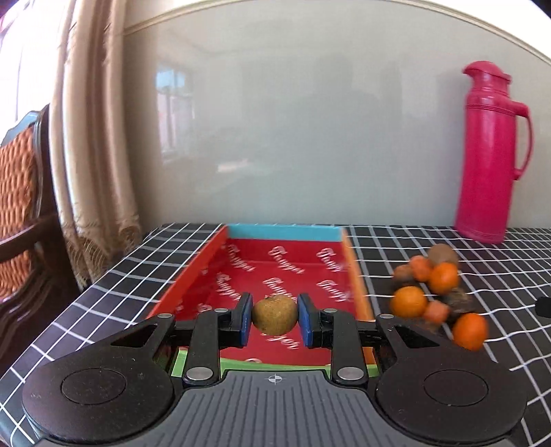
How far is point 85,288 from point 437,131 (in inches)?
35.99

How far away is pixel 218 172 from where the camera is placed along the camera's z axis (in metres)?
0.558

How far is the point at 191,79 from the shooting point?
0.484 m

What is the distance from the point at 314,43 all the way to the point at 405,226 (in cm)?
43.7

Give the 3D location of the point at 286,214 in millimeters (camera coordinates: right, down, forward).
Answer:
(25, -50, 570)

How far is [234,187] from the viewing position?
0.565m

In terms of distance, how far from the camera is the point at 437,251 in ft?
1.008

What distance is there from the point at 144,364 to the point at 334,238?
0.314 metres

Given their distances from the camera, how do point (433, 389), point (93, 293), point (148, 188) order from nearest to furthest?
point (433, 389), point (93, 293), point (148, 188)

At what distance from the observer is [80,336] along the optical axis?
0.704ft

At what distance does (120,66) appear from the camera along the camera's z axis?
16.64 inches

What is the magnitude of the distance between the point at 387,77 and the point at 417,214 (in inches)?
12.35

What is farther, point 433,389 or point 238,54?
point 238,54

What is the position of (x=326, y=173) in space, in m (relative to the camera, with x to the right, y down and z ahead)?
(0.109, -0.135, 0.525)

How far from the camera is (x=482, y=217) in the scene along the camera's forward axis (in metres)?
0.396

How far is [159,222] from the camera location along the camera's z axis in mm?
625

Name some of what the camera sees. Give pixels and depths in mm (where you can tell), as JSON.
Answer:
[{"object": "wooden chair", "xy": [24, 206]}, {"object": "red box", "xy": [193, 275], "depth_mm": 261}, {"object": "curtain", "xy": [92, 137], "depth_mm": 452}, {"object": "brown-green kiwi", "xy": [274, 315], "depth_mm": 120}]

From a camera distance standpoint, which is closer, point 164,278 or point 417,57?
point 164,278
